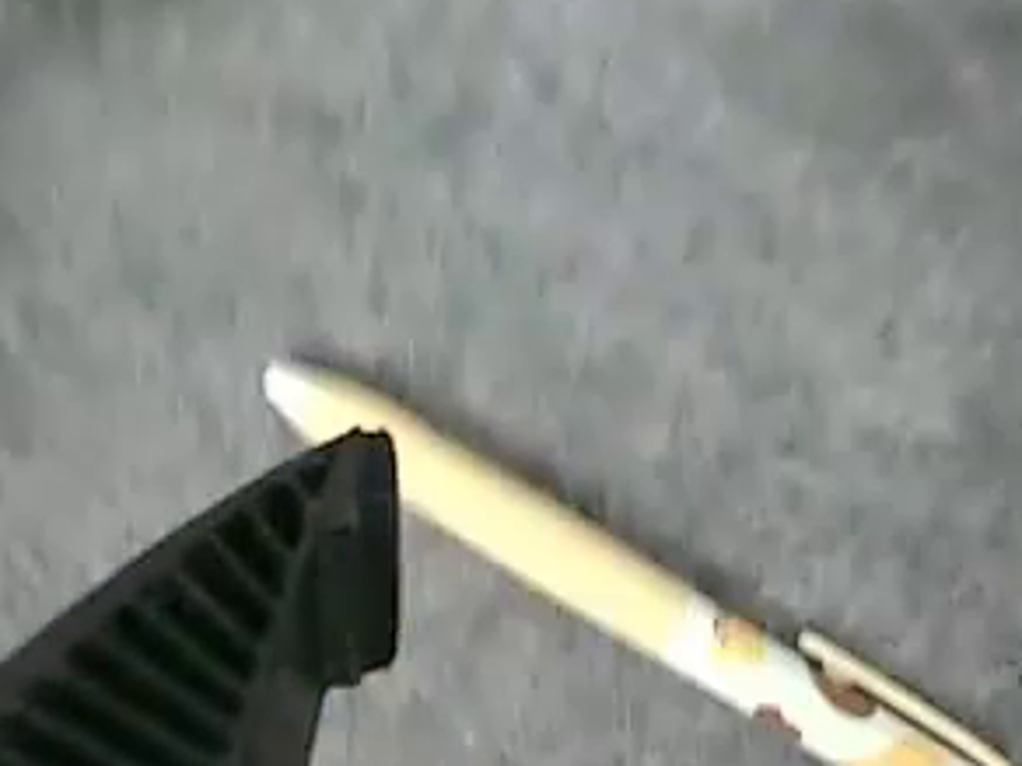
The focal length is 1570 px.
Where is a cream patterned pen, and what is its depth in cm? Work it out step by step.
Position in the image: (537, 540)
Opposite edges: (639, 652), (684, 577)
Apparent size = √((684 - 639)² + (652 - 577)²) = 87 px
True size ≈ 1.3 cm
Distance from the camera = focal length × true size / apparent size = 1570 × 1.3 / 87 = 23.5 cm
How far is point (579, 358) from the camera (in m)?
0.233
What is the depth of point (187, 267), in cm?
23.1
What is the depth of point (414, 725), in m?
0.236
